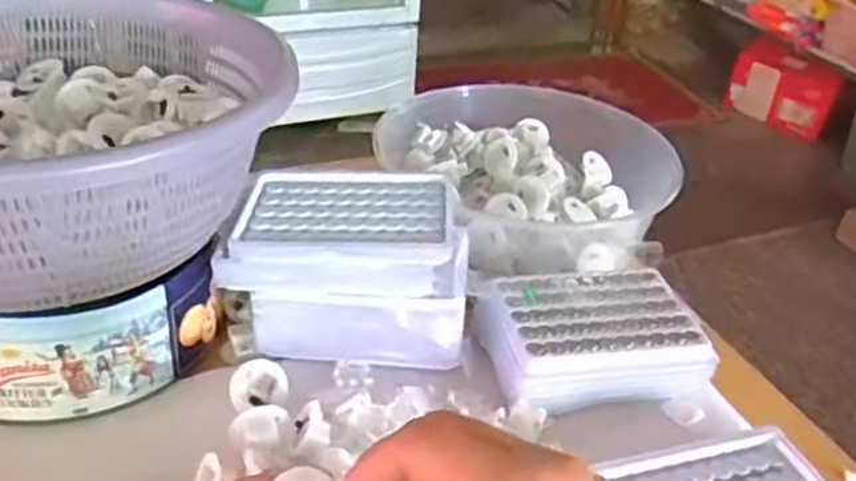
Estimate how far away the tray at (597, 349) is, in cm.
50.6
